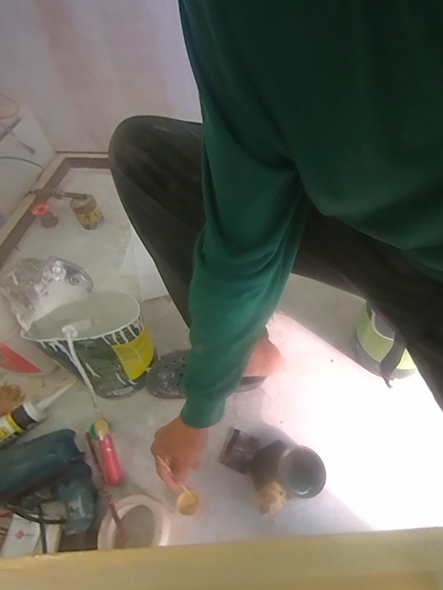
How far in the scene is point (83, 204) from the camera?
1.02 meters

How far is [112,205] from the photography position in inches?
45.55

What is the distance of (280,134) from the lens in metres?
0.26

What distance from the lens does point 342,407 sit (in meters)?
0.64

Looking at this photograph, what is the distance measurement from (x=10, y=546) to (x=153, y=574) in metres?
0.47

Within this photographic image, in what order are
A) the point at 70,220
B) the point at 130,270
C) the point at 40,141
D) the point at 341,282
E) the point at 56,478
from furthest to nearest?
the point at 40,141 → the point at 70,220 → the point at 130,270 → the point at 56,478 → the point at 341,282

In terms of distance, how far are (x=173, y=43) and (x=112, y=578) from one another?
1.24m

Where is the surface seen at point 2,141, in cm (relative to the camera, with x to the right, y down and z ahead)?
(-66.0, -46.1, 107.5)

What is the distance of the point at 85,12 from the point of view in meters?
0.98

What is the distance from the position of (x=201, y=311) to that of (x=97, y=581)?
11.10 inches

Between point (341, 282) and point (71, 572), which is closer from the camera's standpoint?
point (71, 572)

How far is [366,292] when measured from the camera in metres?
0.41

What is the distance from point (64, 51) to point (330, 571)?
50.91 inches

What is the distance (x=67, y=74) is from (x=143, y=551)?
48.29 inches

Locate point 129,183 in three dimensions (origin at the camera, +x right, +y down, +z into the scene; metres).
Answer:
(-0.131, -0.160, 0.495)

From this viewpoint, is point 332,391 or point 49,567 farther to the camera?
point 332,391

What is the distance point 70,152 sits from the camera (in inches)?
48.56

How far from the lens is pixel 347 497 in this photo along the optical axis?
1.735 ft

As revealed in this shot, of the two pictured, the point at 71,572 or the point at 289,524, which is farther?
the point at 289,524

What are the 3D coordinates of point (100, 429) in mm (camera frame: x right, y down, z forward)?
(-216, 246, 584)

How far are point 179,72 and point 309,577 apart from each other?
1.23 m

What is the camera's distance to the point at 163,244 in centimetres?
52.6

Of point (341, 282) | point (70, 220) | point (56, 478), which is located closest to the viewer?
point (341, 282)
